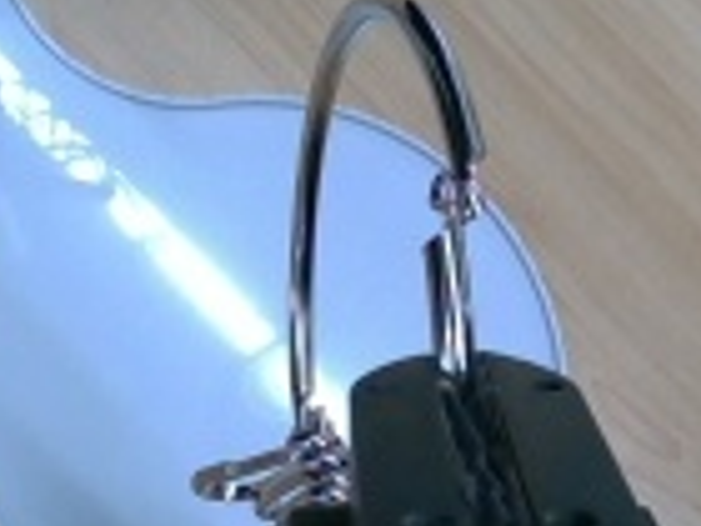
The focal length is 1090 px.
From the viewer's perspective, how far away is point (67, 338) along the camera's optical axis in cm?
29.2

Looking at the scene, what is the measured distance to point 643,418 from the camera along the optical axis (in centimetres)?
33.1

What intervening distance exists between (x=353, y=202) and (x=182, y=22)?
0.077 meters

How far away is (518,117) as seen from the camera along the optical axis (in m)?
0.351

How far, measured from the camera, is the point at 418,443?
0.095 metres

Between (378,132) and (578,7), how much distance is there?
3.50 inches

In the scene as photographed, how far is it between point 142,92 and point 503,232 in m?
0.112

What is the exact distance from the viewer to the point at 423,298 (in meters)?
0.316

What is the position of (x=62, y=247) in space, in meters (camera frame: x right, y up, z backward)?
(-0.078, 0.003, -0.298)

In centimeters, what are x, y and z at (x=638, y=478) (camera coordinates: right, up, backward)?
(8.8, -6.6, -32.5)

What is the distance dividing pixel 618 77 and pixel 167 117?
148 mm

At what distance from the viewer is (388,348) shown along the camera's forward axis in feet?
1.019

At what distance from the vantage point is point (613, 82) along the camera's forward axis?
0.361m

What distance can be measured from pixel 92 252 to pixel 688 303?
0.603 feet

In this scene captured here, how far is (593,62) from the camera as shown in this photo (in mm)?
362

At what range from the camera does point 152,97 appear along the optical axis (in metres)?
0.315

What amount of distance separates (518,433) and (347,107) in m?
0.251

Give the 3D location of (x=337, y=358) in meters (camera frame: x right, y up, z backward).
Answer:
(-0.003, -0.027, -0.307)
